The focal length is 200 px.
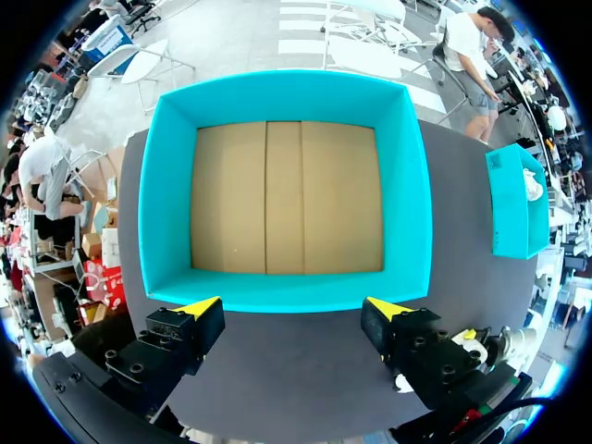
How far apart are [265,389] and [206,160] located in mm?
519

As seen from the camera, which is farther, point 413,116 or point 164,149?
point 164,149

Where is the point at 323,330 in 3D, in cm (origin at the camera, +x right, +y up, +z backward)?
(5.6, -20.2, -33.9)

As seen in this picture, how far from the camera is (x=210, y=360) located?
0.337 m

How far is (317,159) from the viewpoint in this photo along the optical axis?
332mm

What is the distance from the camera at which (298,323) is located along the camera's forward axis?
33.8 centimetres

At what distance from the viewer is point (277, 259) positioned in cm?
33.2

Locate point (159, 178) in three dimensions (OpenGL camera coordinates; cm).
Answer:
(-19.9, 7.1, -23.3)

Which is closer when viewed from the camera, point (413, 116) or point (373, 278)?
point (413, 116)

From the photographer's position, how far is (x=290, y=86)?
230 millimetres

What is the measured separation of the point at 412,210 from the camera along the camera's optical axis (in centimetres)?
23.7

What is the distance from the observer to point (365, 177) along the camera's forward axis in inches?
13.17

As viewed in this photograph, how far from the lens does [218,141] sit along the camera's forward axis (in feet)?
1.082

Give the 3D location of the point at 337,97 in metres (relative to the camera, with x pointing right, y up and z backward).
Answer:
(0.067, 0.201, -0.252)

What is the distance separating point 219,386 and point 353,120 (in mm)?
665

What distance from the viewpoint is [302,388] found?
1.113 feet

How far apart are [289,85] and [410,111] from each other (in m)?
0.174

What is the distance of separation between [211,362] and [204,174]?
1.333 feet

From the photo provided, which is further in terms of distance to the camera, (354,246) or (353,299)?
(354,246)

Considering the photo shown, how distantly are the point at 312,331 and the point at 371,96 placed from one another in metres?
0.425

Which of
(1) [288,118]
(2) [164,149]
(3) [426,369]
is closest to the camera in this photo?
(3) [426,369]

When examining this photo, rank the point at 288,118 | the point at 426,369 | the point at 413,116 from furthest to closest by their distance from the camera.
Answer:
the point at 288,118 > the point at 413,116 > the point at 426,369

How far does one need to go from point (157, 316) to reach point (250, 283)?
8.55 inches
